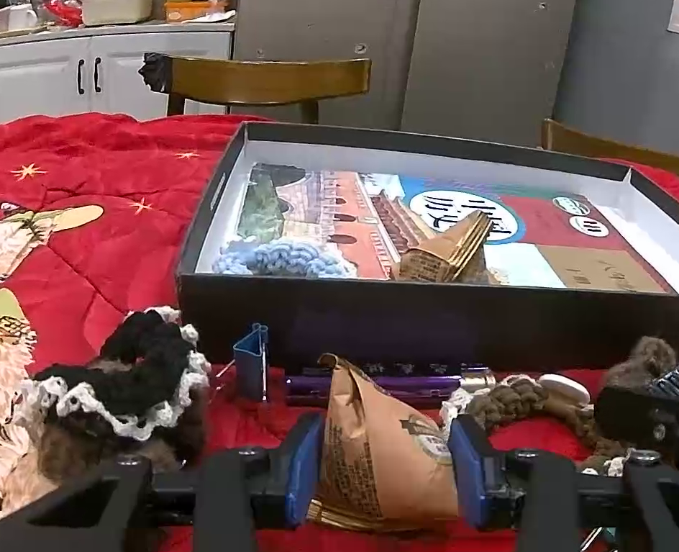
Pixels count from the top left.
(1) Roughly how much farther back than pixel (142, 223) is pixel (75, 55)? [feet] A rough figure will do. Return JSON.
Solution: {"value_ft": 4}
(2) Which one is more distant from the lens: pixel (514, 6) or pixel (124, 472)? Return JSON.
Solution: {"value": "pixel (514, 6)"}
(3) Give the depth of pixel (100, 48) relative to the camera. [feet] A rough figure will do. Return JSON.
Solution: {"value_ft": 5}
(4) What distance is pixel (675, 64) from the camera at? [feet] A rough figure will do. Return JSON.
Solution: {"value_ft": 3}
(5) What's the camera depth reading for pixel (1, 67)? [feet] A rough figure will do. Return JSON.
Solution: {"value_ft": 5}
(6) How far is pixel (675, 64) away from pixel (1, 67)? [feet] A rough figure will do. Return JSON.
Solution: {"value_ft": 6}
(7) What's the 3D distance pixel (514, 6) to pixel (75, 55)? [feet] A rough figure will do. Return JSON.
Solution: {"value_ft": 4}
(8) how far apart pixel (142, 223) and pixel (100, 48)
[feet] A rough figure will do. Return JSON.
Solution: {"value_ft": 5}
